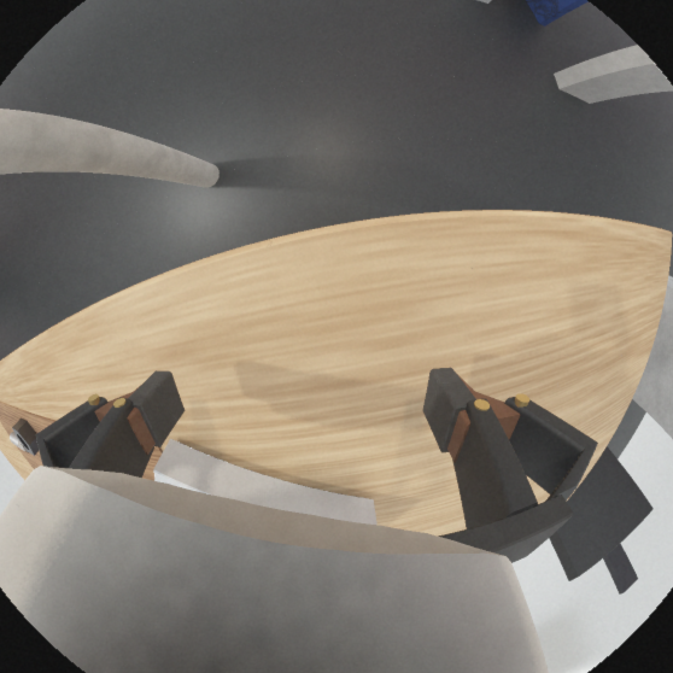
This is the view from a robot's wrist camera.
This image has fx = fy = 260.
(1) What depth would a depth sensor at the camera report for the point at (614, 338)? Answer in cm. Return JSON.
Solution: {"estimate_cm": 10.9}
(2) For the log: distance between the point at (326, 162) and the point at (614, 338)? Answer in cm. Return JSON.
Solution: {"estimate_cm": 87.8}
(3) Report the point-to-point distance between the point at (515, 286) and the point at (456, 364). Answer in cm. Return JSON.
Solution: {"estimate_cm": 4.5}
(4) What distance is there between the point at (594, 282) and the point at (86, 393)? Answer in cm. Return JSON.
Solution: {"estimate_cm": 31.6}
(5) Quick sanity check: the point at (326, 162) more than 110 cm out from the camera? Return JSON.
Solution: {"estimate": false}
